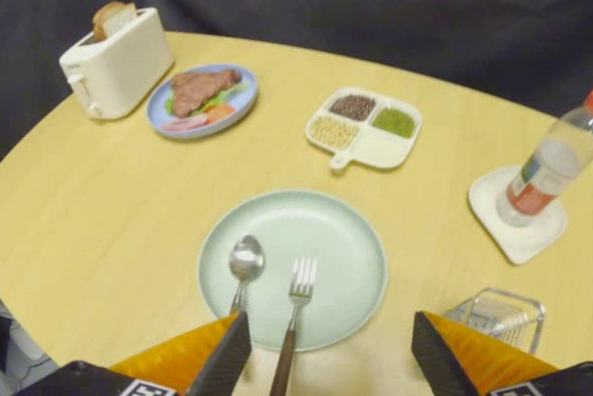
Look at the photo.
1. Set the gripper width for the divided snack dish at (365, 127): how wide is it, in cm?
16 cm
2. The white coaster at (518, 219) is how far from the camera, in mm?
381 mm
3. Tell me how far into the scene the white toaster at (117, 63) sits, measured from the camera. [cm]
41 cm
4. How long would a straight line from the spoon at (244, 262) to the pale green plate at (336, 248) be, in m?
0.10 m
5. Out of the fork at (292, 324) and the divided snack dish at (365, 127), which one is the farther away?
The divided snack dish
